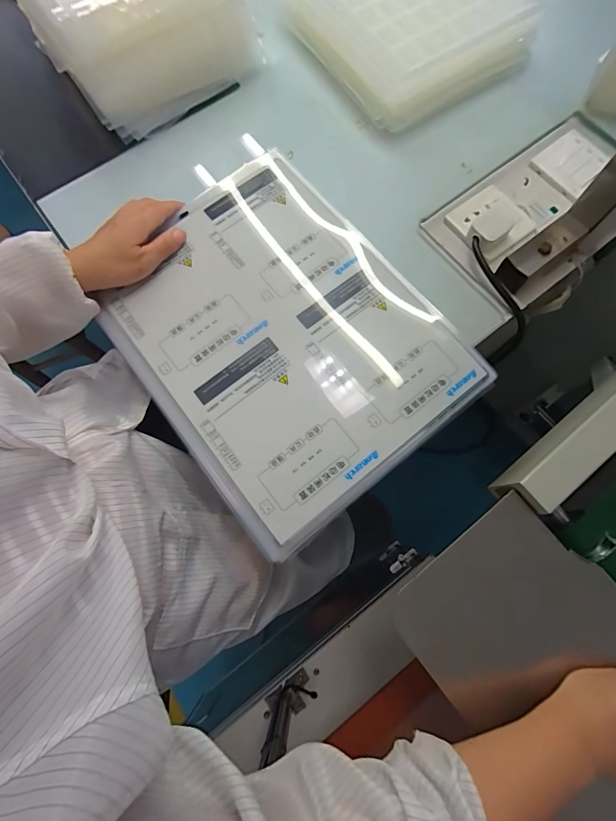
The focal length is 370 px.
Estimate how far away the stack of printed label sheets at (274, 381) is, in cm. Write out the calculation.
Endpoints: (182, 206), (399, 463)
Real span ~ 36.7 cm
Span in pixels = sqrt((399 - 182)**2 + (463 - 206)**2) = 336 px
Depth = focal length * real span / span in pixels = 370 * 36.7 / 336 = 40.4 cm
